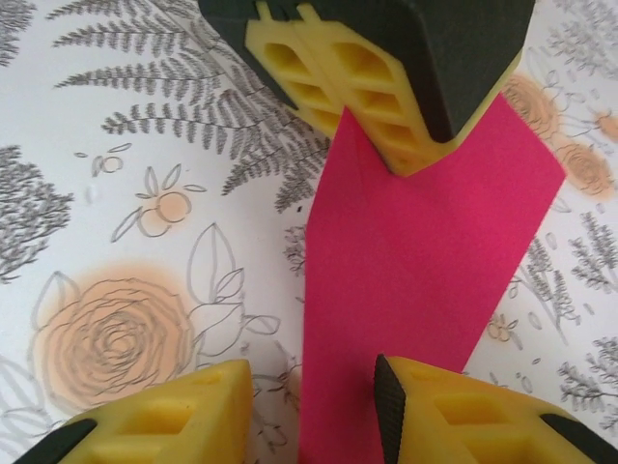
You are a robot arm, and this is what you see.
Am I right that the paper at (x=414, y=252) is closer to the camera than the surface at (x=444, y=385), or not? (Y/N)
N
In three-dimensional space, how far apart are the surface at (x=98, y=392) and the paper at (x=414, y=252) in mm? Number only.
101
Are the camera and the surface at (x=146, y=78) separated by more than 80 millimetres? (Y/N)
Y
